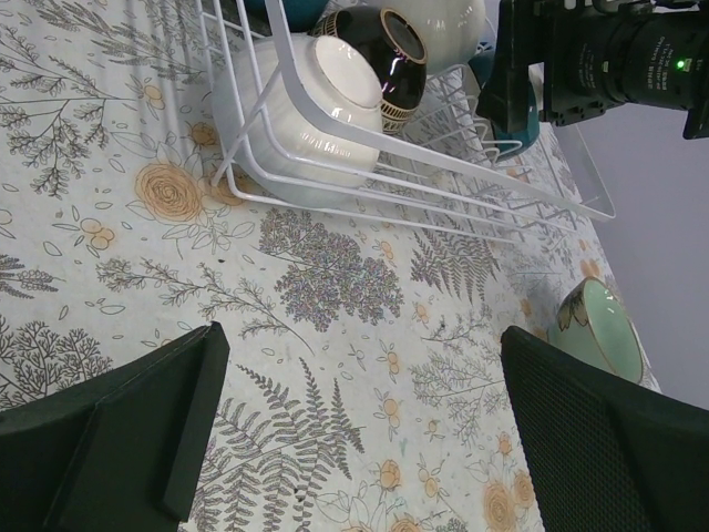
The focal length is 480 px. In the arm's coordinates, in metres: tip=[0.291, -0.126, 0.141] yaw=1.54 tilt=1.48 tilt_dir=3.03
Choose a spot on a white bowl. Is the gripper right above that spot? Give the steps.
White bowl: pixel (336, 74)
Spot straight below the gripper: (185, 419)
Offset right in the image ≈ 0.011 m
Offset up in the image ≈ 0.181 m
Image right, in the arm's axes = (cos(yaw), sin(yaw)) = (cos(1.54), sin(1.54)) = (0.031, 1.000)
Image up, in the arm's axes = (-sin(yaw), cos(yaw)) = (-1.000, 0.031)
Move = offset right * image right + offset up * image up = 0.011 * (0.031, 1.000) + 0.181 * (-1.000, 0.031) = (-0.181, 0.017) m
Goal = tip + move = (0.291, -0.126) + (-0.181, 0.017) = (0.110, -0.109) m
Length of the move = sqrt((-0.181)^2 + 0.017^2) = 0.182 m
Lined up (within 0.02 m)? 0.182 >= 0.02, so no
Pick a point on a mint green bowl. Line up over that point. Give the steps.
Mint green bowl: pixel (591, 333)
Spot straight below the gripper: (185, 419)
Offset right in the image ≈ 0.357 m
Offset up in the image ≈ 0.136 m
Image right, in the arm's axes = (cos(yaw), sin(yaw)) = (cos(1.54), sin(1.54)) = (0.031, 1.000)
Image up, in the arm's axes = (-sin(yaw), cos(yaw)) = (-1.000, 0.031)
Move = offset right * image right + offset up * image up = 0.357 * (0.031, 1.000) + 0.136 * (-1.000, 0.031) = (-0.125, 0.361) m
Goal = tip + move = (0.291, -0.126) + (-0.125, 0.361) = (0.166, 0.235) m
Length of the move = sqrt((-0.125)^2 + 0.361^2) = 0.382 m
Already lined up (within 0.02 m)? 0.382 >= 0.02, so no
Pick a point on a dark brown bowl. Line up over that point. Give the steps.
Dark brown bowl: pixel (372, 28)
Spot straight below the gripper: (185, 419)
Offset right in the image ≈ 0.048 m
Offset up in the image ≈ 0.283 m
Image right, in the arm's axes = (cos(yaw), sin(yaw)) = (cos(1.54), sin(1.54)) = (0.031, 1.000)
Image up, in the arm's axes = (-sin(yaw), cos(yaw)) = (-1.000, 0.031)
Move = offset right * image right + offset up * image up = 0.048 * (0.031, 1.000) + 0.283 * (-1.000, 0.031) = (-0.282, 0.057) m
Goal = tip + move = (0.291, -0.126) + (-0.282, 0.057) = (0.009, -0.069) m
Length of the move = sqrt((-0.282)^2 + 0.057^2) = 0.288 m
Already lined up (within 0.02 m)? 0.288 >= 0.02, so no
